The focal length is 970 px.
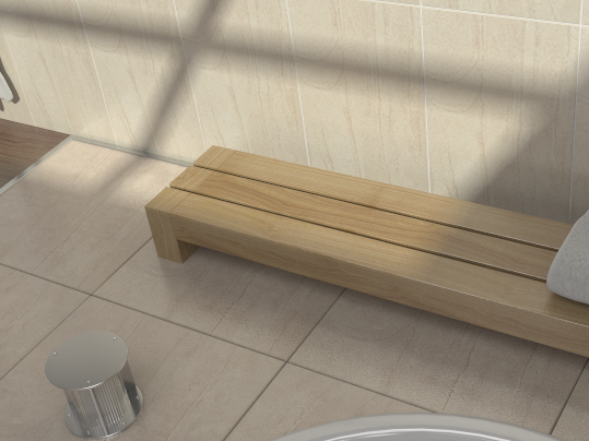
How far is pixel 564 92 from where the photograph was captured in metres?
1.79

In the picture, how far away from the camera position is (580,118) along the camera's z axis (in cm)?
180

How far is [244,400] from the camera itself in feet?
5.80

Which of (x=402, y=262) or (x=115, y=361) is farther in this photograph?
(x=402, y=262)

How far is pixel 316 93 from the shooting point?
2103 millimetres

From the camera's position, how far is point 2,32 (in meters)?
2.55

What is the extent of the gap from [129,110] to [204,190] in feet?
1.59

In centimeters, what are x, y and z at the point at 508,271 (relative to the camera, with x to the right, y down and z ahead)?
(39, 9, 176)

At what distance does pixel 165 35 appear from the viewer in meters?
2.25

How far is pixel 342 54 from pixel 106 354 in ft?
2.56

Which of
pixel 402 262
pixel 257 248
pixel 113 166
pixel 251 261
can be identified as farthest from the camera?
pixel 113 166

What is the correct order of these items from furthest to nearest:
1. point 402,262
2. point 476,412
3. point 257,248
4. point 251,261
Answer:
1. point 251,261
2. point 257,248
3. point 402,262
4. point 476,412

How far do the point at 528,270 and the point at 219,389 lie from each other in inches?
23.9

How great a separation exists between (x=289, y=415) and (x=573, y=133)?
74 centimetres

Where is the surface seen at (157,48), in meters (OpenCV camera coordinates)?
(-0.32, -0.40, 2.28)

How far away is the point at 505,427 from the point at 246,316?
58 centimetres

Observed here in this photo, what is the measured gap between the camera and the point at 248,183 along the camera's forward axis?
2.09 m

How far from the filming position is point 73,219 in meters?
2.32

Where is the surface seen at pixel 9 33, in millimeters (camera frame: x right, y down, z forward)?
(-747, -490, 2543)

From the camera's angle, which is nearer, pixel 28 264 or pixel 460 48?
pixel 460 48

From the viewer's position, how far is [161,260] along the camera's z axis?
2.14m

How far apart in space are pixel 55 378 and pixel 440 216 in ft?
2.61

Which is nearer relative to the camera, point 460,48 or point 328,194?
point 460,48
